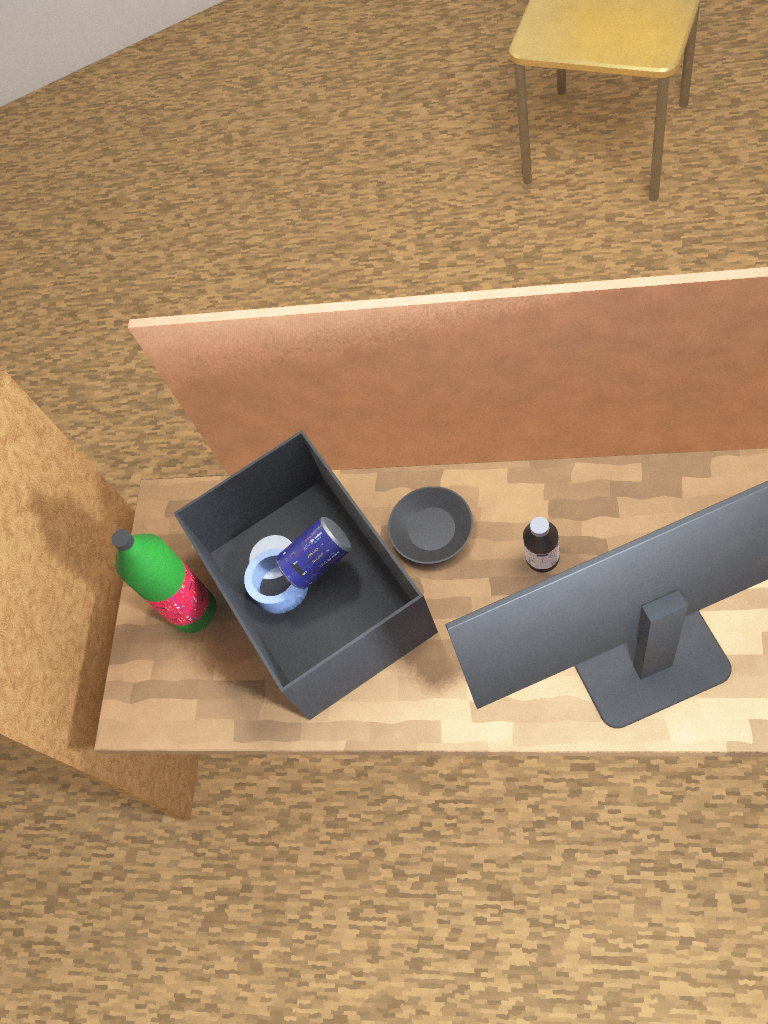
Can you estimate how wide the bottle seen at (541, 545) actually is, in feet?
Around 0.2 ft.
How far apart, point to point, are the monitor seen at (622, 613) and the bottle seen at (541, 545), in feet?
Around 0.9 ft.
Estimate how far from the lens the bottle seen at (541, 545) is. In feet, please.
Around 5.2 ft.
